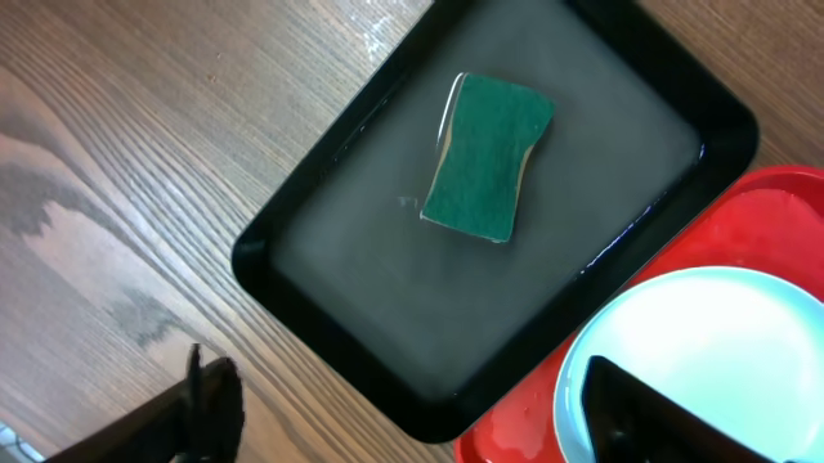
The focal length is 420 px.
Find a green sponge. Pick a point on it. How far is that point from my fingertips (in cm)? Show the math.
Where the fingertips would meet: pixel (408, 380), depth ~ 9.5 cm
Green sponge: pixel (486, 153), depth ~ 24.5 cm
Ahead = object depth - fingertip depth = 24.5 - 9.5 = 15.0 cm
Right of the fingertips ~ 4.4 cm
Down from the fingertips ~ -8.0 cm
Straight-line distance = sqrt(ahead**2 + right**2 + down**2) = sqrt(15.0**2 + 4.4**2 + (-8.0)**2) = 17.6 cm
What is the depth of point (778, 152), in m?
0.258
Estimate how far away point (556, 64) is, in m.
0.259
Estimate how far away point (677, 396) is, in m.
0.282
